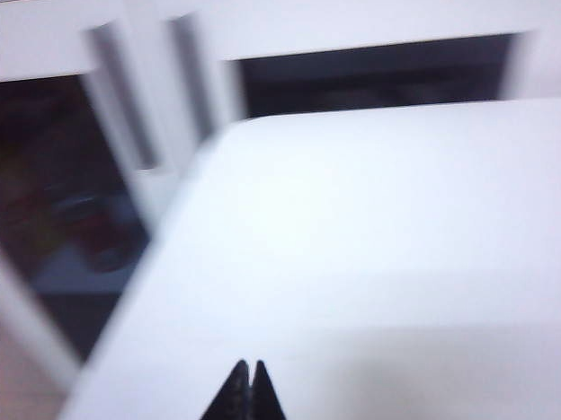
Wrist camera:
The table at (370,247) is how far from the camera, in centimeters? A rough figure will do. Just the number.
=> 24
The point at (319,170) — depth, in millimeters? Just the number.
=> 302
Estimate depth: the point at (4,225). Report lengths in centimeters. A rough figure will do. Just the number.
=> 59
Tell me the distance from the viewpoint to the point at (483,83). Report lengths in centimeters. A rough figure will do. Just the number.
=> 36
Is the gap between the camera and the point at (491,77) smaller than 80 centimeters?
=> yes
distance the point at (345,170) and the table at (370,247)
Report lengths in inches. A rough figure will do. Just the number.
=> 3
